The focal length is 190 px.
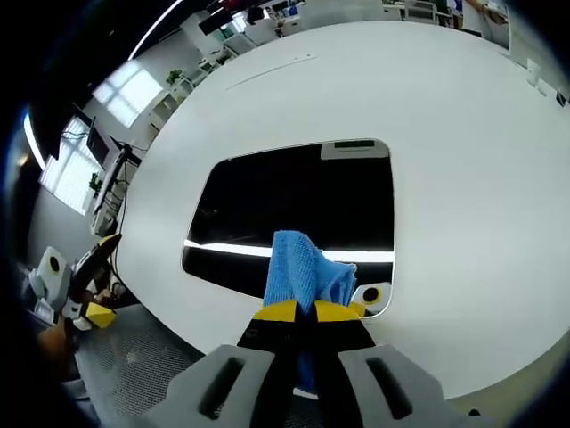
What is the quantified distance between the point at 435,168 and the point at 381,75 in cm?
21.4

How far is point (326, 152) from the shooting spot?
0.597 feet

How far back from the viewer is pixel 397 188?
0.143 metres

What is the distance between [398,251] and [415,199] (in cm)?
4.8

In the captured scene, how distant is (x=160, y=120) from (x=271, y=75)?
166.34 inches

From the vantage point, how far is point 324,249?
14.2 cm

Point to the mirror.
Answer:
(294, 201)

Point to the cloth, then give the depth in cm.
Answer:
(303, 267), 10.9 cm

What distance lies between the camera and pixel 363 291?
118 mm

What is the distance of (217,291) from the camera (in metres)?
0.170

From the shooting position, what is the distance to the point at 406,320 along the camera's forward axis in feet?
0.335

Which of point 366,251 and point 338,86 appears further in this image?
point 338,86

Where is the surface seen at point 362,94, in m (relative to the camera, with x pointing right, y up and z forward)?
(0.098, 0.176, 0.215)

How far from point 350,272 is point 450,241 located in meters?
0.088

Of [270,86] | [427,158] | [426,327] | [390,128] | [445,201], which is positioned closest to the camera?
[426,327]

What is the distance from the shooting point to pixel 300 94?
0.271 meters

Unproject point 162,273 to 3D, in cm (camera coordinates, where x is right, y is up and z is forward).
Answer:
(-19.3, -8.2, 21.7)

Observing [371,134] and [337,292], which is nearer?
[337,292]

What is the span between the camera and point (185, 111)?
55.5 centimetres
